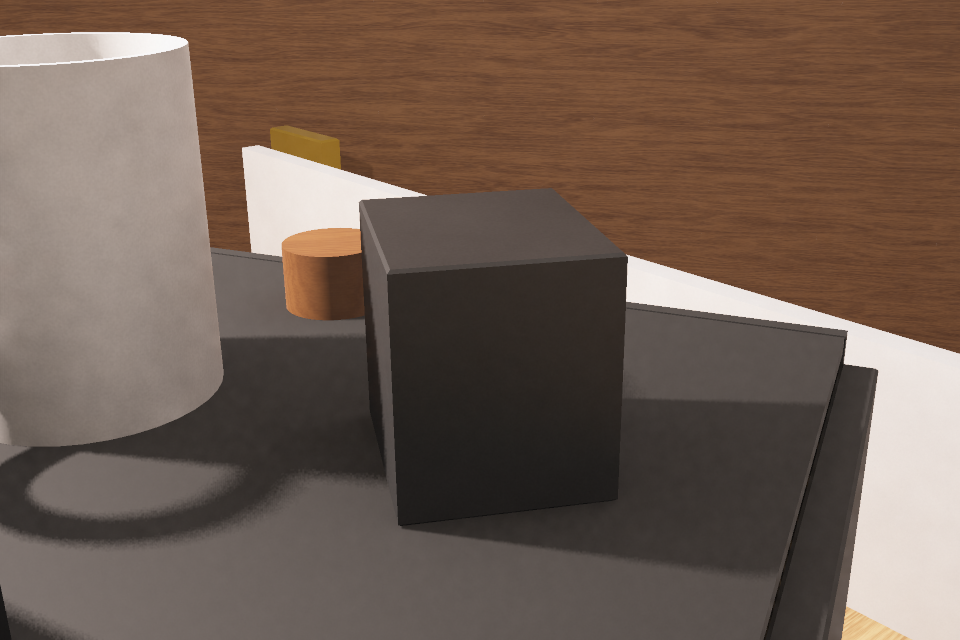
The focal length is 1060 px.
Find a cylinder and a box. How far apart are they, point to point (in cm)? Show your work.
Cylinder: pixel (324, 274), depth ≈ 36.7 cm
Box: pixel (492, 352), depth ≈ 23.6 cm
Gap in the image plane ≈ 6.1 cm
Depth gap = 36.7 - 23.6 = 13.1 cm
Straight-line distance = sqrt(gap in the image plane^2 + depth gap^2) = sqrt(6.1^2 + 13.1^2) = 14.5 cm
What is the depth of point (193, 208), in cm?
29.6
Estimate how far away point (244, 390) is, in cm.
31.9
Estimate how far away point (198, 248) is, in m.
0.30
